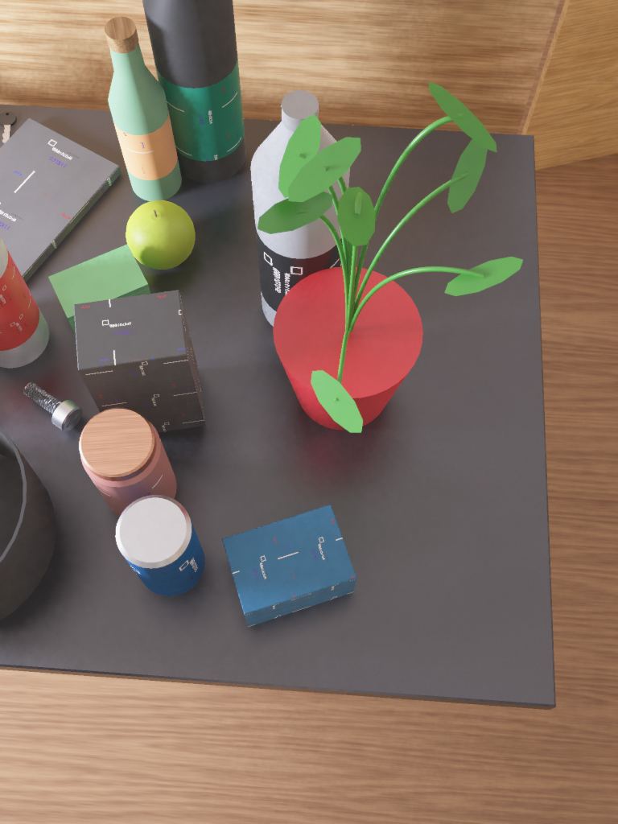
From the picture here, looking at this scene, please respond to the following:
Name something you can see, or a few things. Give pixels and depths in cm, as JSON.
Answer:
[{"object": "box", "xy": [290, 565], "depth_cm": 82.1}, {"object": "jar", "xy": [125, 458], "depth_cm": 78.4}]

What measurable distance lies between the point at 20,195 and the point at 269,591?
0.564 meters

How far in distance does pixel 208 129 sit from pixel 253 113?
0.996 feet

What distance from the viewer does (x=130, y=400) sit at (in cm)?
85.9

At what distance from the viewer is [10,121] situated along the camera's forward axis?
1.100 meters

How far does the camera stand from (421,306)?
1003 mm

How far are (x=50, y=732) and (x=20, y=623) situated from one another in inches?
27.63

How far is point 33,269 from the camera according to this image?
3.326 ft

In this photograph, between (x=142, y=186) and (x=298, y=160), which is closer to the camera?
(x=298, y=160)

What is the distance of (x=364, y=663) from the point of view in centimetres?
84.8

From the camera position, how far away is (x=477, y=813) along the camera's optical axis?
1422mm

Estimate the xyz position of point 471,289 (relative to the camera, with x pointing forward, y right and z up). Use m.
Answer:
(0.694, 0.126, 0.095)

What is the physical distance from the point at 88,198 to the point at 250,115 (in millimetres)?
334

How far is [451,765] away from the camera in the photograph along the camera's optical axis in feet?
4.757

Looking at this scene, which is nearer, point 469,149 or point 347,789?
point 469,149

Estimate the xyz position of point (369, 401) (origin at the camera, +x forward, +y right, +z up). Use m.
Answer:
(0.842, 0.057, 0.009)

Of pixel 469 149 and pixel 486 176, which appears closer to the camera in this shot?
pixel 469 149

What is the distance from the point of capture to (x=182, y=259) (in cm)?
99.2
